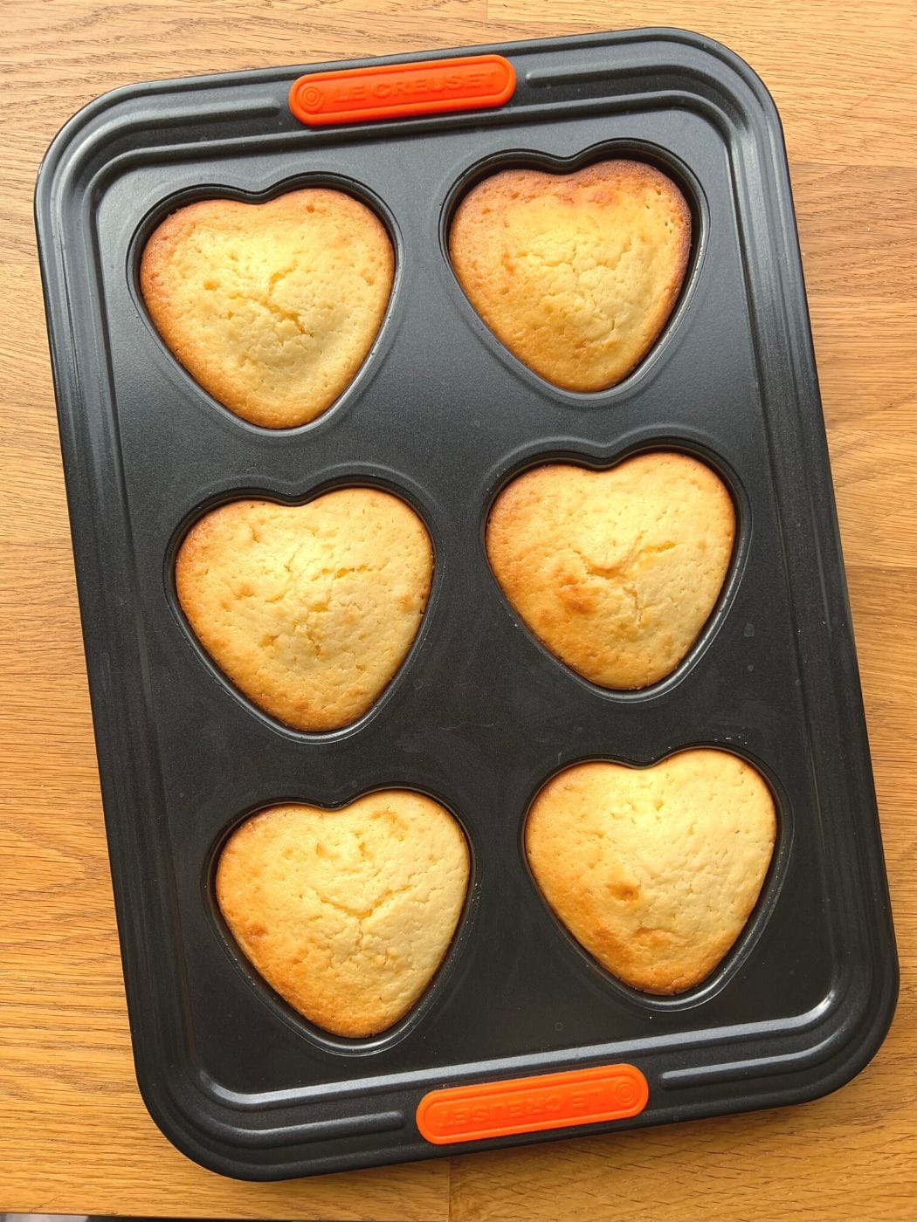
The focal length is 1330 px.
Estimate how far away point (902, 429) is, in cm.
43.2
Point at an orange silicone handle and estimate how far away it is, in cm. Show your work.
Position in the image: (403, 89)
Opposite edges: (290, 101), (515, 77)
Size in pixels = √((515 − 290)² + (101 − 77)²) = 226 px
True size ≈ 6.7 cm
Distance from the camera = focal length × true size / size in pixels = 1330 × 6.7 / 226 = 39.4 cm
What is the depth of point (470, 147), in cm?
39.7
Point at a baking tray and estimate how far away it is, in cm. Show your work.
Position in the image: (472, 637)
Opposite edges: (395, 64), (532, 1133)
Size in pixels = √((532 − 395)² + (1133 − 64)²) = 1078 px
True size ≈ 32.3 cm
Distance from the camera = focal length × true size / size in pixels = 1330 × 32.3 / 1078 = 39.9 cm
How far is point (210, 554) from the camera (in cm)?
39.9
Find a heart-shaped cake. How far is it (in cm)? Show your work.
Position in the image: (307, 600)
Opposite edges: (185, 610), (430, 586)
Size in pixels = √((430 − 185)² + (610 − 586)²) = 246 px
True size ≈ 7.4 cm
Distance from the camera = focal length × true size / size in pixels = 1330 × 7.4 / 246 = 40.0 cm
